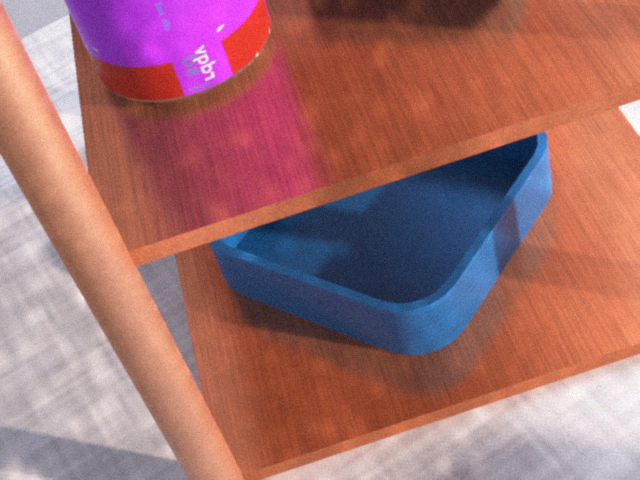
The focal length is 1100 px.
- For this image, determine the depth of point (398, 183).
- 0.581 m
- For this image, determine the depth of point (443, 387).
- 0.489 m
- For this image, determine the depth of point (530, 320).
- 0.504 m
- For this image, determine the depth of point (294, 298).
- 0.525 m
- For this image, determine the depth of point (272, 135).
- 0.404 m
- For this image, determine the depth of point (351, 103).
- 0.407 m
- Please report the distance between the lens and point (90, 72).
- 0.459 m
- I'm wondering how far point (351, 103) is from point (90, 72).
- 0.121 m
